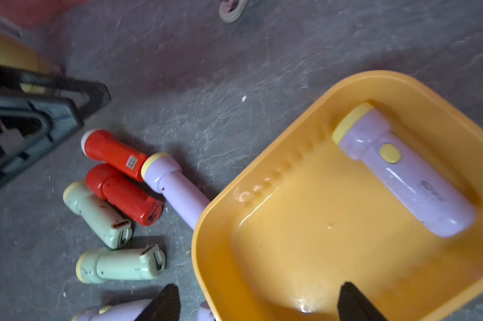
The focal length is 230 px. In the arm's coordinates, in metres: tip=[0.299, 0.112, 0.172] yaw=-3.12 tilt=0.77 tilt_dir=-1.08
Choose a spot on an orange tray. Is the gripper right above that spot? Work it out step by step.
Orange tray: pixel (305, 225)
Where the gripper would land: (317, 253)
Offset right in the picture ≈ -0.011 m
Offset up in the picture ≈ 0.026 m
Picture right, in the arm's axes = (cos(yaw), sin(yaw)) = (cos(-3.12), sin(-3.12)) = (-1.000, -0.022)
Picture up, in the arm's axes = (-sin(yaw), cos(yaw)) = (0.022, -1.000)
Move = offset right * picture right + offset up * picture up = -0.011 * (-1.000, -0.022) + 0.026 * (0.022, -1.000) = (0.012, -0.026) m
Target = tip + move = (0.299, 0.112) + (0.012, -0.026) = (0.311, 0.086) m
Distance to move = sqrt(0.012^2 + (-0.026)^2) = 0.029 m
Lined up (within 0.02 m)? 0.029 >= 0.02, so no
